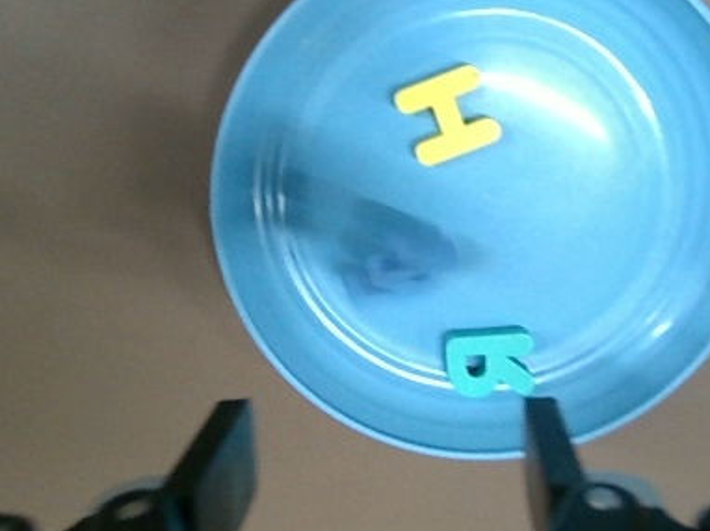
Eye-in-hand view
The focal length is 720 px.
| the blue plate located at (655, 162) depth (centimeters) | 27.0 |
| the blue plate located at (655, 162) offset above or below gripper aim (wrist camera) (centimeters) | up: 4.8 |
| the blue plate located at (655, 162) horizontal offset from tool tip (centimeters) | right: 9.4 |
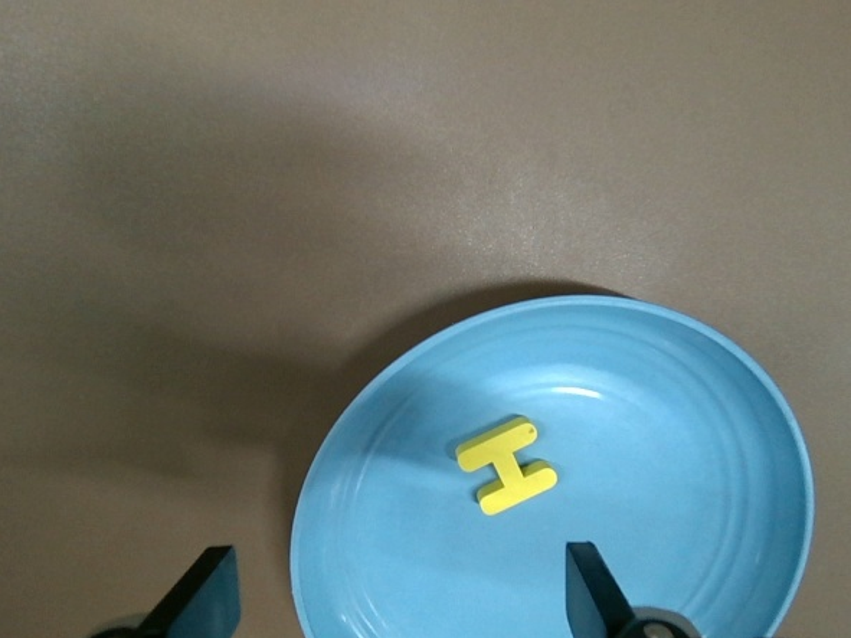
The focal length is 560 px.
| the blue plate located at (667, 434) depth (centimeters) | 21.9 |
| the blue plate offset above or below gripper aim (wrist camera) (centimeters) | up: 1.9 |
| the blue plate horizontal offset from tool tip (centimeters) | right: 10.1 |
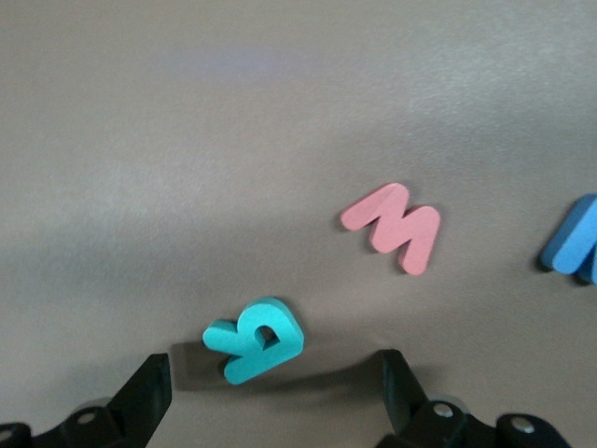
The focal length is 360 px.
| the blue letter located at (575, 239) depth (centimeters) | 12.6 |
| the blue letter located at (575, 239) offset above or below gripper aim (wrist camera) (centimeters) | up: 5.9 |
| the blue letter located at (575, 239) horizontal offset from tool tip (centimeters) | right: 10.7 |
